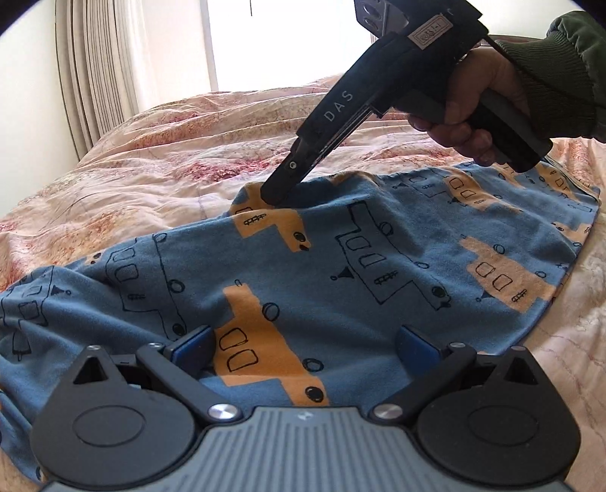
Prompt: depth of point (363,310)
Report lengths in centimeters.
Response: 14 centimeters

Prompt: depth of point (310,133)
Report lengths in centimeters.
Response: 15 centimeters

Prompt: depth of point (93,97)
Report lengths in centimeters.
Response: 147 centimeters

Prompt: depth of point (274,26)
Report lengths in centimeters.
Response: 181 centimeters

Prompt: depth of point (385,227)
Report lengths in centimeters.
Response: 18 centimeters

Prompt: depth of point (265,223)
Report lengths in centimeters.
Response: 17 centimeters

